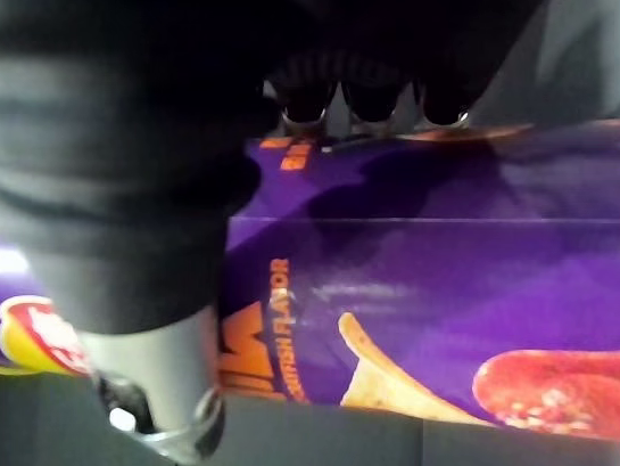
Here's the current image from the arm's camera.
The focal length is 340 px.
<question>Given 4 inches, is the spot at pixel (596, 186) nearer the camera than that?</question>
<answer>yes</answer>
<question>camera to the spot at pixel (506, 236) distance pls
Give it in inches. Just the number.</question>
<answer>2.8</answer>
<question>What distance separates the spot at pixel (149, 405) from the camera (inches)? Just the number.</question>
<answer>2.8</answer>
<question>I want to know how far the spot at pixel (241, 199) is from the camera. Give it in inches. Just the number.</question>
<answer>2.4</answer>
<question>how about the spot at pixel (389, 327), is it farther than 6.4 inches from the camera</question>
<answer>no</answer>
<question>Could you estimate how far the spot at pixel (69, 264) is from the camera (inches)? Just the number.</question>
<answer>2.1</answer>
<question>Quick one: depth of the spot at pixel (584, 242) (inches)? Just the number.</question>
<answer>2.6</answer>
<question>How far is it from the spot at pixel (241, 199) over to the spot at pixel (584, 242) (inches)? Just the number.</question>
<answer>2.6</answer>
